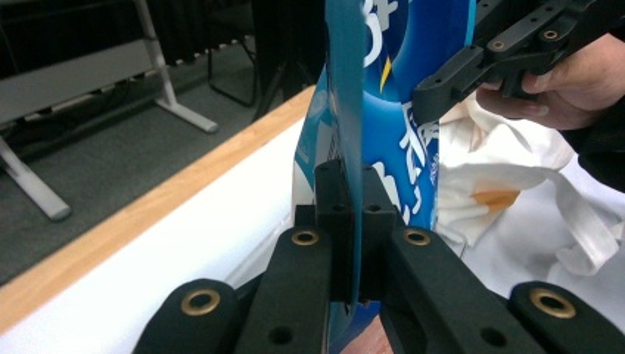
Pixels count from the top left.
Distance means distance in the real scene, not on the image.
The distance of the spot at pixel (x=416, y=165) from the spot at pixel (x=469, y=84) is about 0.048 meters.
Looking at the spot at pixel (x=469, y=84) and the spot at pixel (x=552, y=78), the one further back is the spot at pixel (x=552, y=78).
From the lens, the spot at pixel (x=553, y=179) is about 0.316 meters away.
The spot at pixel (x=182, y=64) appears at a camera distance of 2.280 meters.
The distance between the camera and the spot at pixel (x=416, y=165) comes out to 0.165 meters.
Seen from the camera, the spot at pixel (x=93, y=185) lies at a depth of 1.362 meters.
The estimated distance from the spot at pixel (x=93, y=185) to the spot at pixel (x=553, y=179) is 1.577 meters.
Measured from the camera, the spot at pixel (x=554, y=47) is 0.152 meters away.
